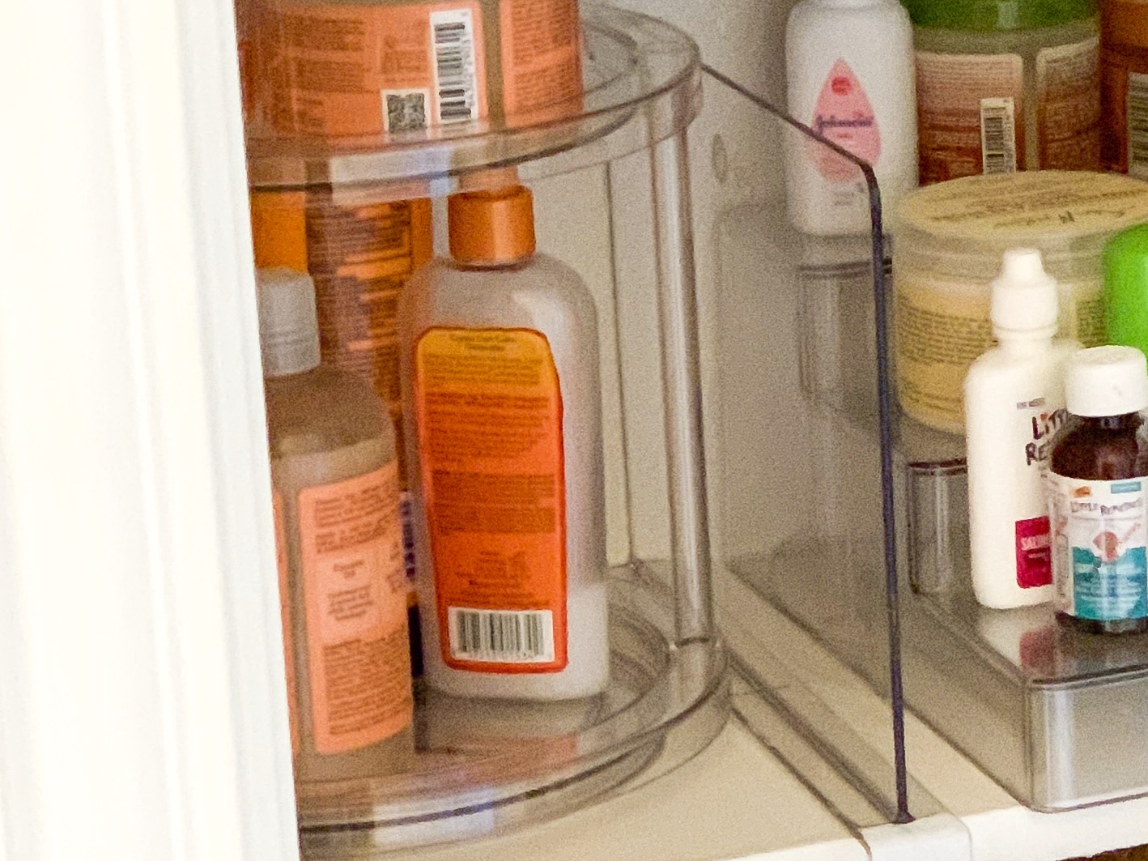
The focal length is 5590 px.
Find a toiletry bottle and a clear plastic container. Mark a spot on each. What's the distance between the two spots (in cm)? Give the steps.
Toiletry bottle: pixel (507, 460), depth: about 191.9 cm
Clear plastic container: pixel (647, 441), depth: about 210.9 cm
Difference in the image plane: about 2.9 cm
Depth difference = 210.9 - 191.9 = 19.0 cm
Straight-line distance = sqrt(difference in the image plane^2 + depth difference^2) = sqrt(2.9^2 + 19.0^2) = 19.2 cm
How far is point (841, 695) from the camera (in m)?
1.992
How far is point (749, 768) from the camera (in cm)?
194.4
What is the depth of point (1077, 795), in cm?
191.5
